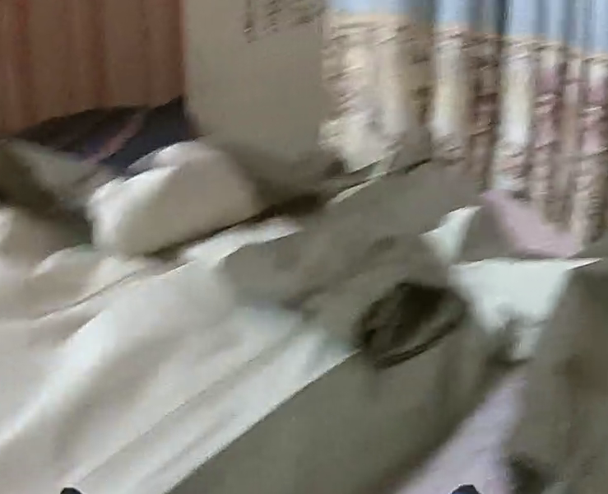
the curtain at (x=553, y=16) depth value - 607 millimetres
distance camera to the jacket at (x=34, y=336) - 272 millimetres
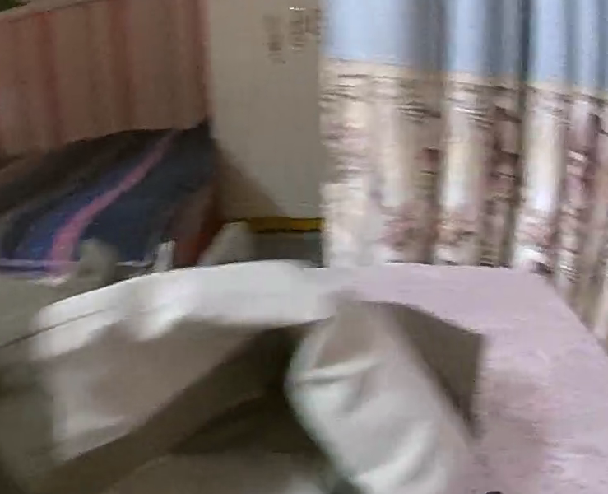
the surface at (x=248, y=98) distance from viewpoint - 2580 millimetres
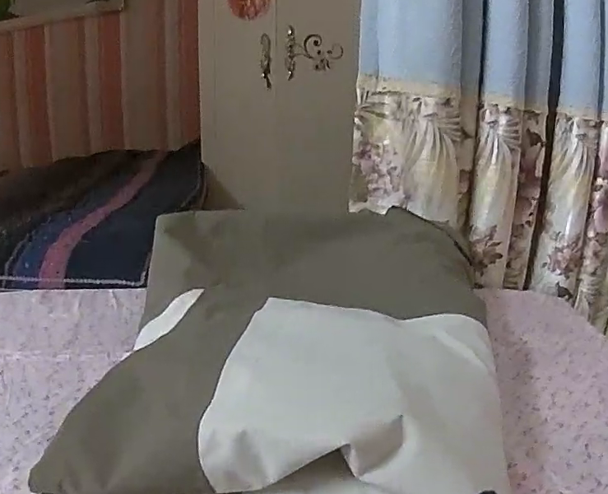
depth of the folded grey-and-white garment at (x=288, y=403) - 234 millimetres
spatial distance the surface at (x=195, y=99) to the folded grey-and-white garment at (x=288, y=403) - 3096 millimetres
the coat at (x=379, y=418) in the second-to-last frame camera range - 216 millimetres
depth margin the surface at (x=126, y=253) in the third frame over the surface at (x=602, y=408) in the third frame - 991 millimetres
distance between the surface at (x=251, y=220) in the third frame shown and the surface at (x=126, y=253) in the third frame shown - 1009 millimetres
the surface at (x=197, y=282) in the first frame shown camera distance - 333 millimetres
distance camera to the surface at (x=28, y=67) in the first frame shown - 2952 millimetres
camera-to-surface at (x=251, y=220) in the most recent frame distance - 449 millimetres
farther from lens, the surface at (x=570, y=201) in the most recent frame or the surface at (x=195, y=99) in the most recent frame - the surface at (x=195, y=99) in the most recent frame
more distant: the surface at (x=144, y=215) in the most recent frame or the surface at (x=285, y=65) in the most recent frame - the surface at (x=285, y=65) in the most recent frame
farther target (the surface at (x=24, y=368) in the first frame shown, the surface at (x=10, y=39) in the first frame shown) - the surface at (x=10, y=39) in the first frame shown
